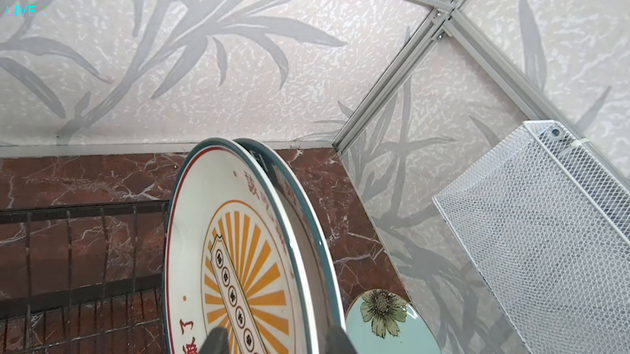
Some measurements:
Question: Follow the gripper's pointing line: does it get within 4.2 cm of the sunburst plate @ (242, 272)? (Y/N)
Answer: N

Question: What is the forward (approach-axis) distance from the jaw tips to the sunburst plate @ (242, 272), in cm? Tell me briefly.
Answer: It's 9.6 cm.

